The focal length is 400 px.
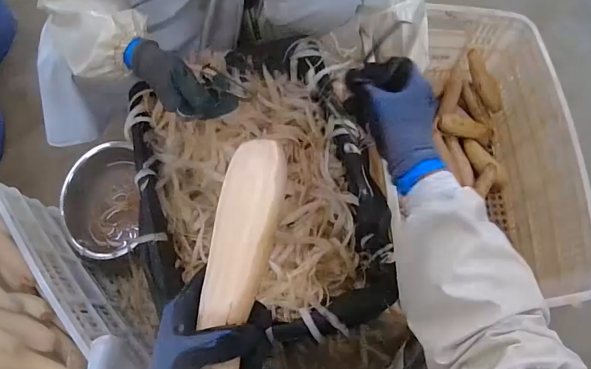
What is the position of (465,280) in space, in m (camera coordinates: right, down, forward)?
(0.146, 0.080, 0.312)

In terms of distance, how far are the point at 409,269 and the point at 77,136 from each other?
0.597m

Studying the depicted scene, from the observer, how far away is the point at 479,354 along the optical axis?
28.2 cm

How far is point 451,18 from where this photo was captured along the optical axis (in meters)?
0.731

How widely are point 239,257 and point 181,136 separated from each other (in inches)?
15.99

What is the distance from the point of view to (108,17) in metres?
0.489

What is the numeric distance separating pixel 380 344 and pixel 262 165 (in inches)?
25.74

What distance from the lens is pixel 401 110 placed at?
370mm

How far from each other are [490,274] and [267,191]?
0.205m

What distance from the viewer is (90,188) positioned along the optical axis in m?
0.895

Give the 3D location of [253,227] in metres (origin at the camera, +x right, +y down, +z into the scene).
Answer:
(-0.036, 0.036, 0.341)

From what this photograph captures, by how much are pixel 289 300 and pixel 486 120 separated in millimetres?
695

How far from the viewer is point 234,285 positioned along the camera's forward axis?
1.078ft

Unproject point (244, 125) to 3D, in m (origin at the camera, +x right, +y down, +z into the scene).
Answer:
(-0.091, -0.107, 0.709)

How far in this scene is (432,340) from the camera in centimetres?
32.6

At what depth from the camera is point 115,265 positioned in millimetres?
882

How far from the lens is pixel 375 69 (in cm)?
42.1
